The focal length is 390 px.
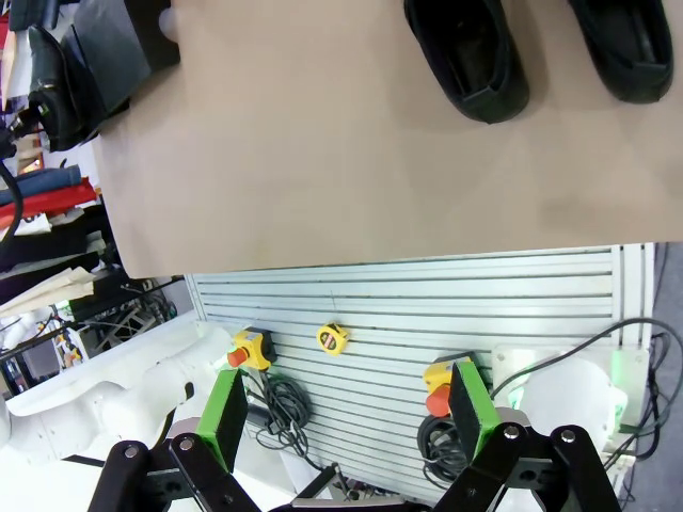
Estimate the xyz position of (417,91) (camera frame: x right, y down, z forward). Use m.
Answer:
(0.077, -0.176, 0.363)

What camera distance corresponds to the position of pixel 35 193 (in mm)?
1307

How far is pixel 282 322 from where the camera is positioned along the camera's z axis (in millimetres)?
832

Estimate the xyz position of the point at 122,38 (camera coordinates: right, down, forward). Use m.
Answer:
(-0.372, -0.381, 0.501)

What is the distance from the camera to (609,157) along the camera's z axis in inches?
10.89

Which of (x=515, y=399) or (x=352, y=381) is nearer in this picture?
(x=515, y=399)

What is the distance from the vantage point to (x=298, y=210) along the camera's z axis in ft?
1.673

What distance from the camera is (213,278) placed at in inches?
37.25

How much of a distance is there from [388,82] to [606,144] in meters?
0.227

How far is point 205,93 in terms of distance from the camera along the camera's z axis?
1.776 ft

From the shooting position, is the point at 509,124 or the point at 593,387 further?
the point at 593,387

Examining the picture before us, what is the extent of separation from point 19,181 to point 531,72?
1874mm

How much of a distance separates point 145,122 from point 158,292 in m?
2.820

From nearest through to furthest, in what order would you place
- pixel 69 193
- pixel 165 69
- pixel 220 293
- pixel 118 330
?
pixel 165 69 < pixel 220 293 < pixel 69 193 < pixel 118 330

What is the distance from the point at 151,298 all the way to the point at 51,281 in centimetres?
186.6

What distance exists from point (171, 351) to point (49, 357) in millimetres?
2391

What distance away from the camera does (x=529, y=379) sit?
493mm

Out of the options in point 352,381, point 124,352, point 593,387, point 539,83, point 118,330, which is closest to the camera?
point 539,83

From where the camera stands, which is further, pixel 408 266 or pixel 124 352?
pixel 124 352

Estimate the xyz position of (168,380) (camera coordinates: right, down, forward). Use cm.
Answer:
(-40.3, 26.9, 81.1)

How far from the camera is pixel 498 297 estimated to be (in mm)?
526

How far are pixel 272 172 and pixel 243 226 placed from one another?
0.113 m

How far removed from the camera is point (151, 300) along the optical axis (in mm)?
3255
